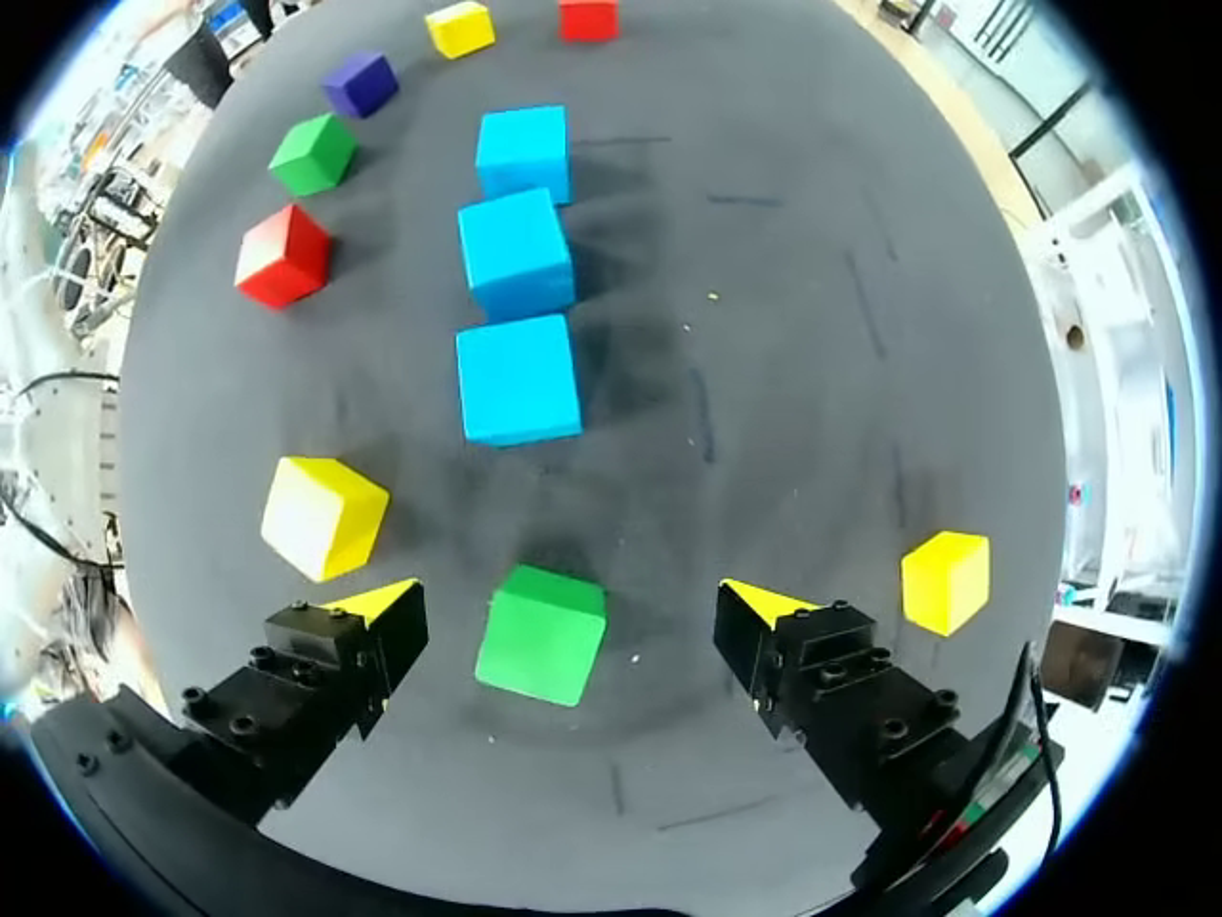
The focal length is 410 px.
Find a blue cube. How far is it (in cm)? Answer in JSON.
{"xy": [516, 367], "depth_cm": 10.2}
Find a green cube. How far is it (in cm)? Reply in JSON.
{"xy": [545, 616], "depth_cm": 9.6}
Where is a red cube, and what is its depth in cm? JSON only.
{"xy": [281, 262], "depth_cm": 10.8}
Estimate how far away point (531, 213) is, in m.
0.104
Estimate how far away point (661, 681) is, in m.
0.123
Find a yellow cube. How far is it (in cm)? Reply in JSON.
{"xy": [325, 511], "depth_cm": 9.9}
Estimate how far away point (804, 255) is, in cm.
13.2
